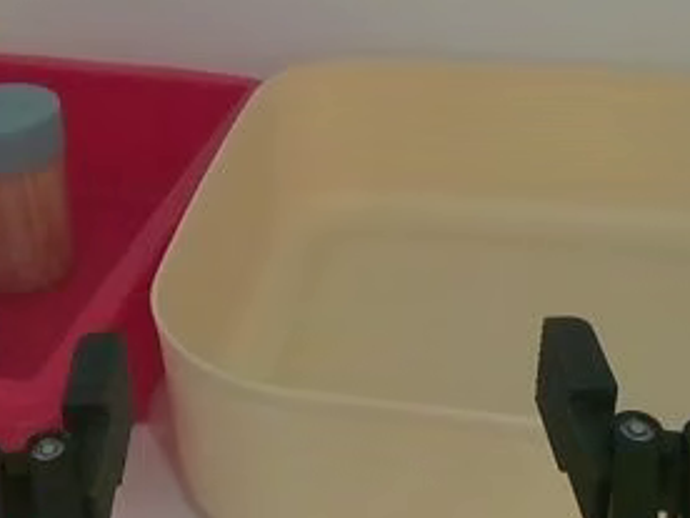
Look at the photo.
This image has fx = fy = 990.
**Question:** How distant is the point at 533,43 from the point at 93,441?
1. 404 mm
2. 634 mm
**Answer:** 1.

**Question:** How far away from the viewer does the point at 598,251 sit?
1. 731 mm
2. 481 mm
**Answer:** 2.

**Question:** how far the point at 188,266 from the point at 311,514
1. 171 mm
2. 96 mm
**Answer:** 2.

